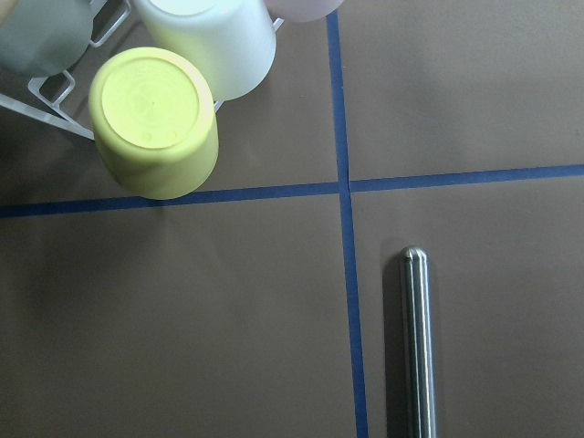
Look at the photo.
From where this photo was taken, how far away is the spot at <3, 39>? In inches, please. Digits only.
9.5
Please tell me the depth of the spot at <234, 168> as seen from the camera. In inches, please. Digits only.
14.1
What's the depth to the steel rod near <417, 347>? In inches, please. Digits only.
14.0
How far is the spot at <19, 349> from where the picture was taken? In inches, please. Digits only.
13.9
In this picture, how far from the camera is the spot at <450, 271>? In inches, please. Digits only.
14.3
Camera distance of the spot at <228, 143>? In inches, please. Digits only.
14.0
